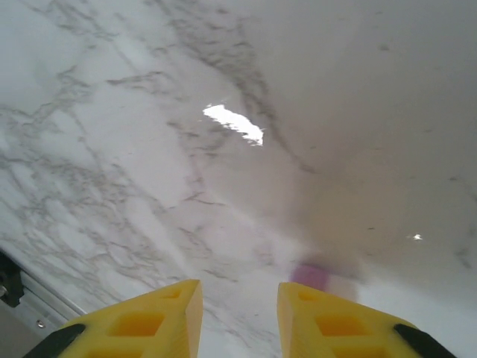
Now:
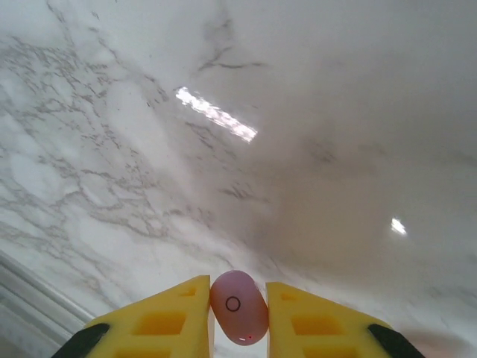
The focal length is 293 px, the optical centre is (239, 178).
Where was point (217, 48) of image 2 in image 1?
[194, 191]
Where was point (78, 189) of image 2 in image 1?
[107, 252]
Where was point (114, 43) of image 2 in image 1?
[129, 176]
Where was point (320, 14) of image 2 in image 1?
[254, 187]
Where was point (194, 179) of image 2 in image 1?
[186, 260]
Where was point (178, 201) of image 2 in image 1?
[176, 272]
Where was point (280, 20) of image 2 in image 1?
[231, 185]
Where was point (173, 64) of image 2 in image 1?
[168, 194]
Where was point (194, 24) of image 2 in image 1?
[179, 176]
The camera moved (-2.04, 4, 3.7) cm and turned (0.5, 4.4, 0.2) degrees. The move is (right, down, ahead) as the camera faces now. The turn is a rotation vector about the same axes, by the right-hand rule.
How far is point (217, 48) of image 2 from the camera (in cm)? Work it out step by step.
In image 1: (194, 191)
Lens distortion: small
Without the rotation = (194, 191) rotated by (-0.5, -4.4, -0.2) degrees = (171, 194)
Parallax in y = 194 − 48 = 146 px
Pixels from centre = 194 − 178 = 16 px
Depth = (focal length × move down − pixels from centre × move ahead) / parallax = (293 × 4 − 16 × 3.7) / 146 = (1172 − 59.2) / 146 = 1112.8 / 146 = 7.6 cm
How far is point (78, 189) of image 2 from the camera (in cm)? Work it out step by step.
In image 1: (107, 252)
Lens distortion: small
Without the rotation = (107, 252) rotated by (-0.5, -4.4, -0.2) degrees = (79, 258)
Parallax in y = 258 − 189 = 69 px
Pixels from centre = 258 − 178 = 80 px
Depth = (focal length × move down − pixels from centre × move ahead) / parallax = (293 × 4 − 80 × 3.7) / 69 = (1172 − 296) / 69 = 876 / 69 = 12.7 cm
